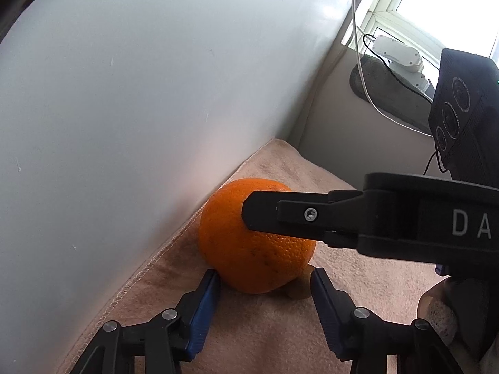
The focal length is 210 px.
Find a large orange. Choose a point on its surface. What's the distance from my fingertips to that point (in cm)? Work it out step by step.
Where the fingertips would meet: at (265, 274), depth ≈ 13.1 cm
Large orange: at (253, 262), depth ≈ 10.7 cm
Ahead = object depth - fingertip depth = 10.7 - 13.1 = -2.4 cm
Right of the fingertips ≈ -0.6 cm
Down from the fingertips ≈ -1.3 cm
Straight-line distance = √(ahead² + right² + down²) = √((-2.4)² + (-0.6)² + (-1.3)²) = 2.8 cm
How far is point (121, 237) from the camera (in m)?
0.082
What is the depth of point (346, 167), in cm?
40.1
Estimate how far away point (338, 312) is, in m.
0.077
